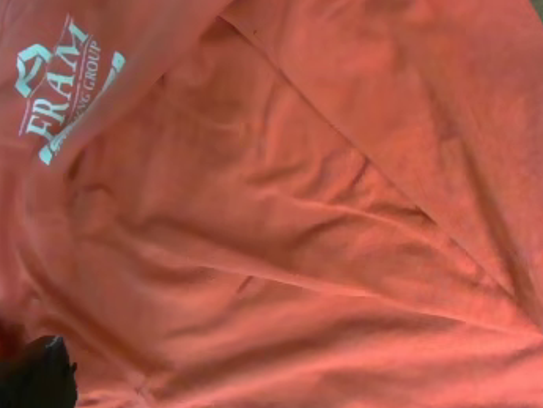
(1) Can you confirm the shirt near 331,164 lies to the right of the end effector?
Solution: yes
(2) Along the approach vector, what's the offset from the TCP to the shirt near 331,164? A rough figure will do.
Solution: 22 cm
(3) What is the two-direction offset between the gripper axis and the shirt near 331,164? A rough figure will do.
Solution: 1 cm to the right, 5 cm down
